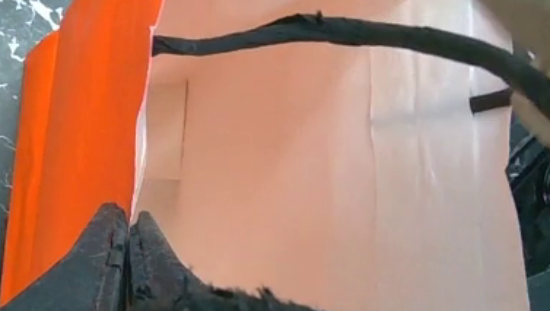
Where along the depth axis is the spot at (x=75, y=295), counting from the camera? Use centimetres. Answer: 8.6 centimetres
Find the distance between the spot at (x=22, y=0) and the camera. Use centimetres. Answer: 37.6 centimetres
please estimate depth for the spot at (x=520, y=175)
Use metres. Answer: 0.561 metres
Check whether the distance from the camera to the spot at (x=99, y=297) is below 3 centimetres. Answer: No
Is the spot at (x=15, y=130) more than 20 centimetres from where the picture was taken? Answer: Yes
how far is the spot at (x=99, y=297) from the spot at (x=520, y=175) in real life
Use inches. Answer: 20.5 inches
